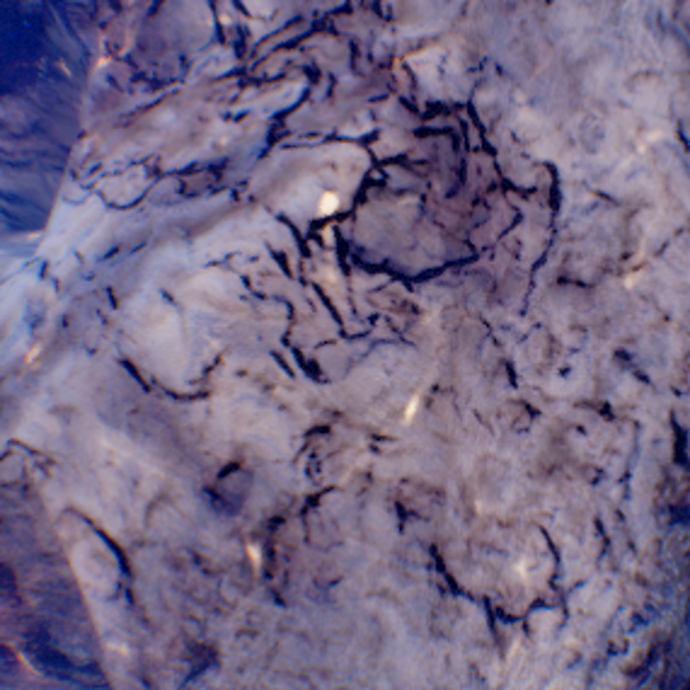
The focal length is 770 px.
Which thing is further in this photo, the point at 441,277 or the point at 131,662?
the point at 131,662

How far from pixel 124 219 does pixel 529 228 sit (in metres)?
1.77

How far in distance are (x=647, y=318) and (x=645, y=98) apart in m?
0.92

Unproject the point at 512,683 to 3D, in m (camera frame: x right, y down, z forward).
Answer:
(0.72, 1.44, 3.24)

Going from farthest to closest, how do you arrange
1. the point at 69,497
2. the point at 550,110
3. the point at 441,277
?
the point at 69,497 → the point at 441,277 → the point at 550,110

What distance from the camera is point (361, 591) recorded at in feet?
10.8

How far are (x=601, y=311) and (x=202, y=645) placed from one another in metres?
2.20

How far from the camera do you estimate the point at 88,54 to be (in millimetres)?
4438

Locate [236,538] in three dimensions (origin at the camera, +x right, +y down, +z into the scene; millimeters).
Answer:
(-414, 793, 3340)

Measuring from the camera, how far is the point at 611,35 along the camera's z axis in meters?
3.07

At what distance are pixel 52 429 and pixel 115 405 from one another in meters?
0.33

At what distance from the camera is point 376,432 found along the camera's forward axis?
10.8ft

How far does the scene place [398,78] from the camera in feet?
10.6

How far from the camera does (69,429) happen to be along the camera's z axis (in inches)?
137

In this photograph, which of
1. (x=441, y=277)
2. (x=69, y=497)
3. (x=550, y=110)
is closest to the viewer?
(x=550, y=110)

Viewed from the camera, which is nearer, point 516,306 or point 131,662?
point 516,306

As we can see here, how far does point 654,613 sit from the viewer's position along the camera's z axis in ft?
10.4

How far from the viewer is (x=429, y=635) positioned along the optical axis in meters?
3.32

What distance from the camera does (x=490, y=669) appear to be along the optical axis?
3260 mm

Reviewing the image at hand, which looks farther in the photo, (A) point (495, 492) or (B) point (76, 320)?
(B) point (76, 320)

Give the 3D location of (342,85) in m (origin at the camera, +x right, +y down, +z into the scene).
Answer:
(0.01, -1.11, 3.35)

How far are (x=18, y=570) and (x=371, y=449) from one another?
199 cm

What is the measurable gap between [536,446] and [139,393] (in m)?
1.63
